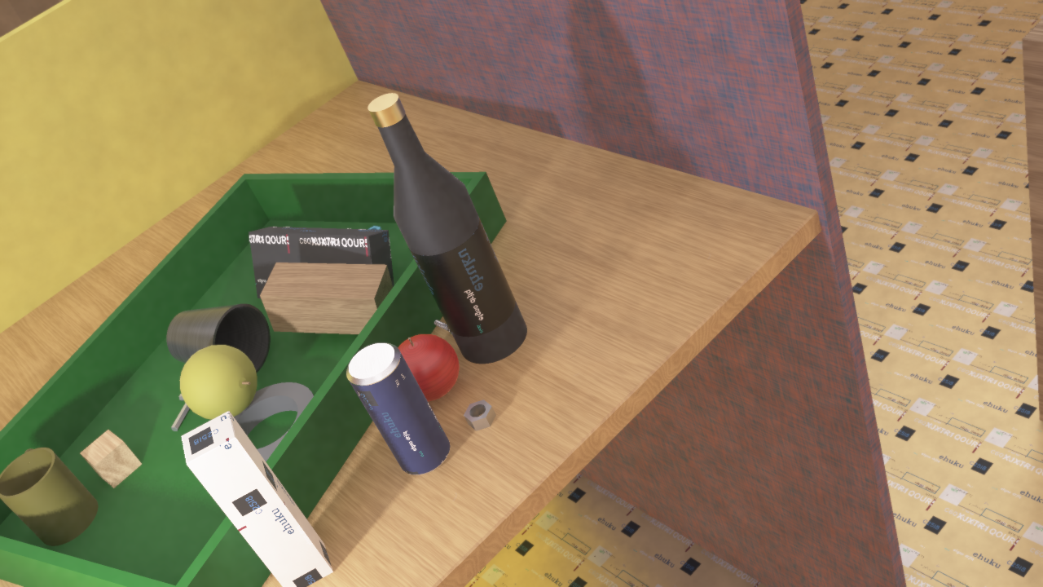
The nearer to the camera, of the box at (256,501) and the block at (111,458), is the box.
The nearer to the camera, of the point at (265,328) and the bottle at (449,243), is the bottle at (449,243).
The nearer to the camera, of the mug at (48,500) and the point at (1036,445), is the mug at (48,500).
